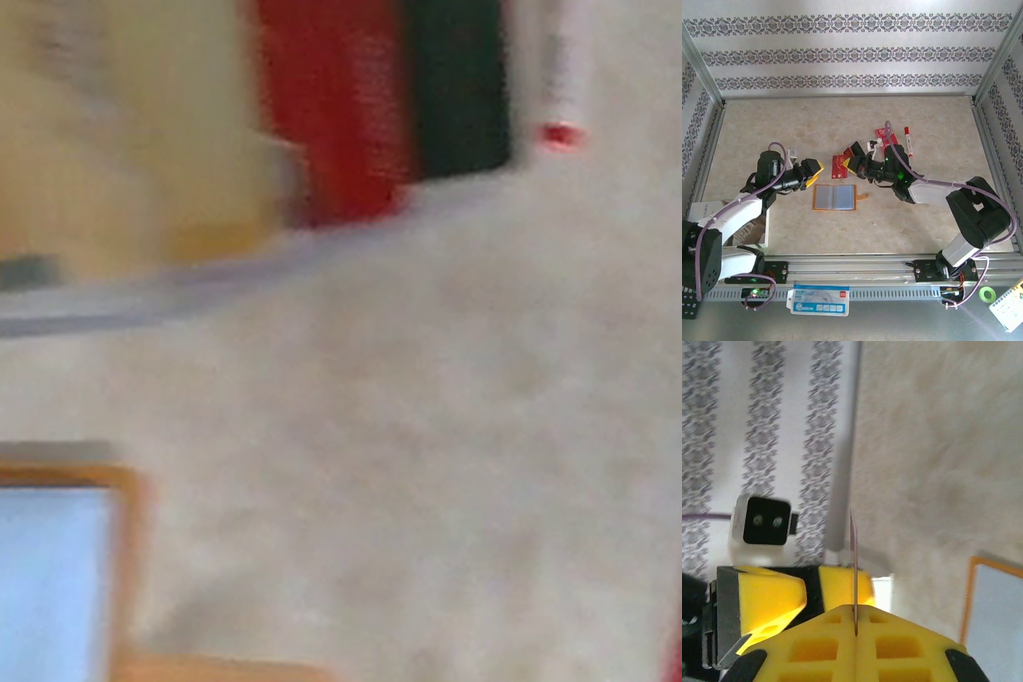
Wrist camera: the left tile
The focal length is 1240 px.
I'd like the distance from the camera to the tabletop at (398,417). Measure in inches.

14.8in.

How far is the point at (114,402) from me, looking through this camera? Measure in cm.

26.4cm.

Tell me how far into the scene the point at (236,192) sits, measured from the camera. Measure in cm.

21.6cm.

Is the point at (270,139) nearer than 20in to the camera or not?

Yes.

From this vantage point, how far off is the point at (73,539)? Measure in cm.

24.0cm.

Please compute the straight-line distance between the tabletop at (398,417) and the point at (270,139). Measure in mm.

168mm.

